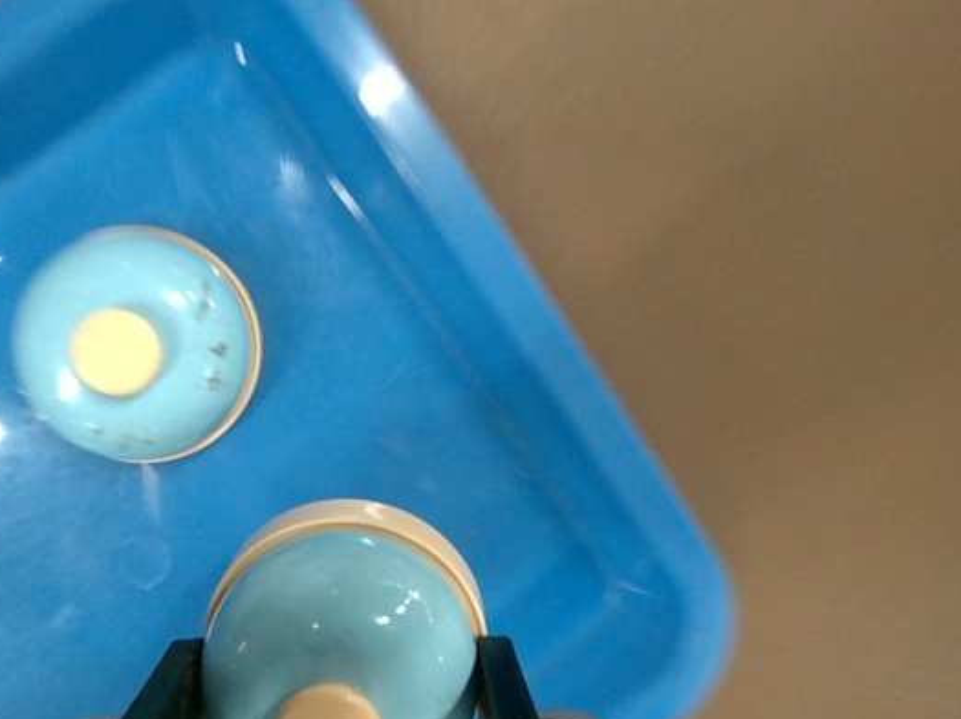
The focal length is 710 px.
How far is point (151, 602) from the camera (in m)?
0.214
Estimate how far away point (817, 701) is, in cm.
25.5
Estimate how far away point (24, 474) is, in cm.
20.4
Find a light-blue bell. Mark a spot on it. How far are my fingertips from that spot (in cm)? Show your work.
Where the fingertips would meet: pixel (339, 668), depth ≈ 16.4 cm
Light-blue bell: pixel (346, 628), depth ≈ 13.3 cm
Forward = object depth - fingertip depth = 13.3 - 16.4 = -3.1 cm
Right of the fingertips ≈ 0.3 cm
Down from the fingertips ≈ -1.9 cm
Distance = √(forward² + right² + down²) = √((-3.1)² + 0.3² + (-1.9)²) = 3.6 cm
